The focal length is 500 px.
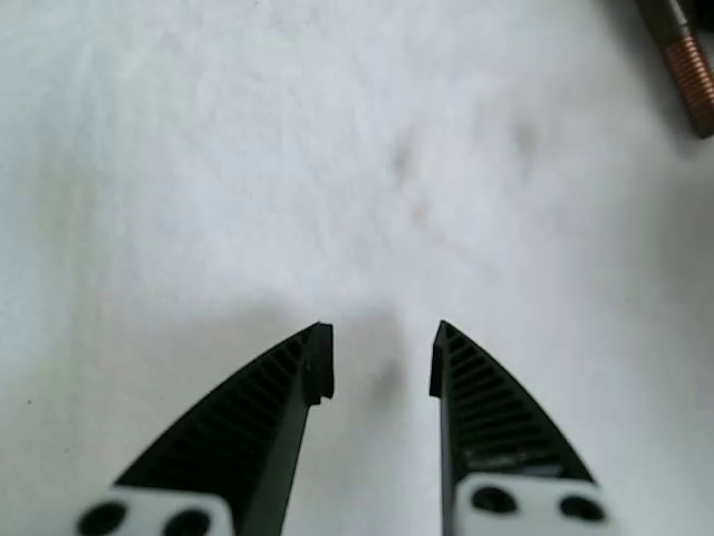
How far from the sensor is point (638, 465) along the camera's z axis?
133mm

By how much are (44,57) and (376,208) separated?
0.123 meters

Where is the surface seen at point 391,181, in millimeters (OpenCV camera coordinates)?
(10, -26, 152)

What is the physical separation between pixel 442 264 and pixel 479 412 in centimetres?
5.9

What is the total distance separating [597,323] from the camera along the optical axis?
0.140 metres

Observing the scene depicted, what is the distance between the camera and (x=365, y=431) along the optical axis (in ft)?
0.462

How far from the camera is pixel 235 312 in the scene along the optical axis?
0.147 metres

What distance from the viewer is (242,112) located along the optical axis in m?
0.160

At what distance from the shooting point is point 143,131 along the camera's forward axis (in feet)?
0.522

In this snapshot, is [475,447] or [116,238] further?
[116,238]

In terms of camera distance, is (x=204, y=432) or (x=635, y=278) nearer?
(x=204, y=432)

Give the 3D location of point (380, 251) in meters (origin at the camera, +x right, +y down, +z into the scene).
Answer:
(0.007, -0.005, 0.149)

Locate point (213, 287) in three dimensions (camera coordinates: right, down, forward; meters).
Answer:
(-0.042, 0.006, 0.149)

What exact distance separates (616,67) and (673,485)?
0.120m

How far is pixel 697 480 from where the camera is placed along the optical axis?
134 millimetres

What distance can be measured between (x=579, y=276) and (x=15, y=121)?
18.4 centimetres

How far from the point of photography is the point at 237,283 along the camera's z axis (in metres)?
0.148

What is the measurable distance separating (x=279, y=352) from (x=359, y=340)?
0.033 metres

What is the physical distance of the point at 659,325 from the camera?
0.141 metres

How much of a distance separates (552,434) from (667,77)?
0.121 metres

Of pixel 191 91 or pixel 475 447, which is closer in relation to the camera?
pixel 475 447
